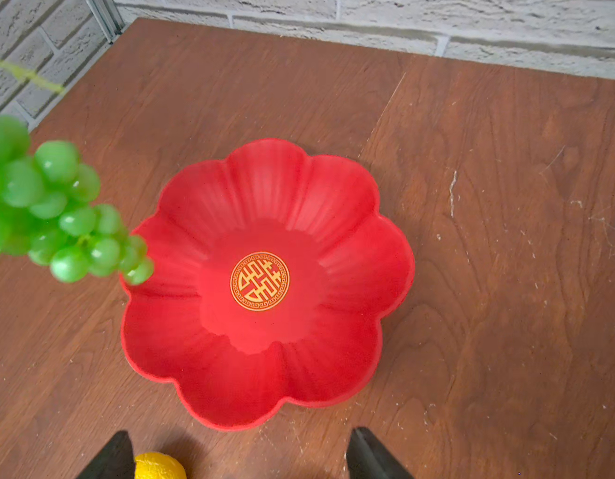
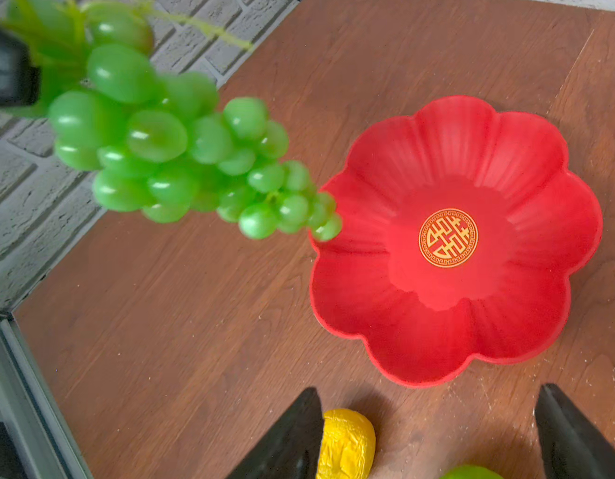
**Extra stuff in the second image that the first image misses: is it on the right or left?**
left

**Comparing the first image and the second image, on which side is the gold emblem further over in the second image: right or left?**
right

